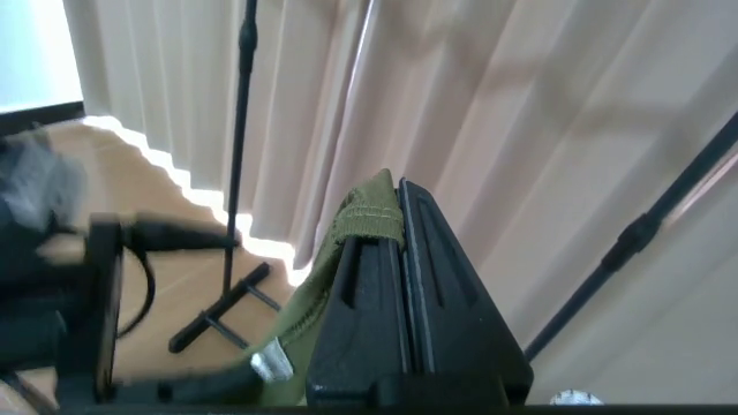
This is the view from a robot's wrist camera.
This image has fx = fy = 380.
[request] How much distance separates the camera from the spot at pixel <604, 84>?
[reply] 68.4 cm
[request] closest to cam between the spot at pixel <640, 278> and the spot at pixel <593, 279>?
[reply] the spot at pixel <593, 279>
[request] Is the spot at pixel <546, 259> at a shallower depth than the spot at pixel <156, 198>? Yes or no?
[reply] yes
[request] Not the pixel distance, the real one: how far is the spot at pixel <546, 259> from the spot at pixel <593, 279>?
[reply] 32.7 cm
